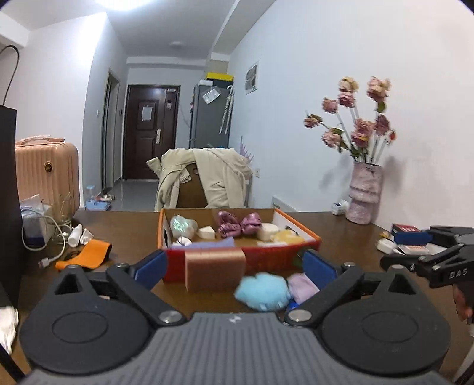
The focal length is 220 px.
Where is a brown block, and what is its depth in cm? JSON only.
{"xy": [216, 270], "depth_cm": 34.3}
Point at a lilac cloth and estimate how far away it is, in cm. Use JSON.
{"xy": [302, 286], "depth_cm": 31.6}
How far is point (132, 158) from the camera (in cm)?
432.8
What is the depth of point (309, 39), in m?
1.15
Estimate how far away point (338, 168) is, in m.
1.03
